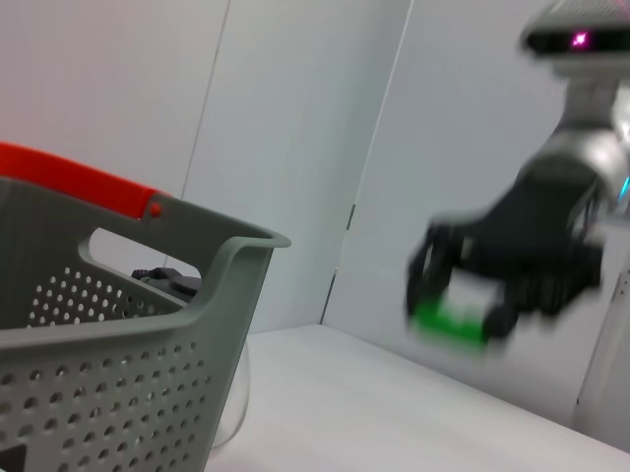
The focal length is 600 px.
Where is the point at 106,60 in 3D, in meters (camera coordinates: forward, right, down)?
(0.508, -0.170, -0.152)

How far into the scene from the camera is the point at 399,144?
940mm

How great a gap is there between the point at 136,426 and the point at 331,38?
637 millimetres

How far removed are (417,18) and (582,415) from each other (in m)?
0.63

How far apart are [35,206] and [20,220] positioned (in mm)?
15

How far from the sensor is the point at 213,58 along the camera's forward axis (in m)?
0.61

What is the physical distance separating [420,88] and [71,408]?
31.89 inches

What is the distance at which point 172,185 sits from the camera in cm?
61.5

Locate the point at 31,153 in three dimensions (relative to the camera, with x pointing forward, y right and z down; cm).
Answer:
(43.2, -19.8, -6.2)

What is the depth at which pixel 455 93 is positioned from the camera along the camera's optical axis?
0.91 metres

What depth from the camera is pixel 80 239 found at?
42.3 cm

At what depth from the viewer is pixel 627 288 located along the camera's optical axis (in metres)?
0.81

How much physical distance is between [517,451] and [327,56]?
0.53 meters

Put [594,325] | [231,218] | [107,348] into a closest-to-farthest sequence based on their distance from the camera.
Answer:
[107,348], [231,218], [594,325]

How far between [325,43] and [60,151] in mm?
403

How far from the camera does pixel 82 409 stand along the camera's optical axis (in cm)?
22.5

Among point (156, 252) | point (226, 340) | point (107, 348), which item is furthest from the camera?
point (156, 252)

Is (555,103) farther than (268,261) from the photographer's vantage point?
Yes

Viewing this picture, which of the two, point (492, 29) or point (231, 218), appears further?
point (492, 29)

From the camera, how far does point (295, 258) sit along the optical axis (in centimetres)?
86.4

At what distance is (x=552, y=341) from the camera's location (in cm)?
83.9

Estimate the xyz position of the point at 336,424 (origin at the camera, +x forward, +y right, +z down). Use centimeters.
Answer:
(59.9, 2.7, 18.3)

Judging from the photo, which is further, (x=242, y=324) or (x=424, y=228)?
(x=424, y=228)
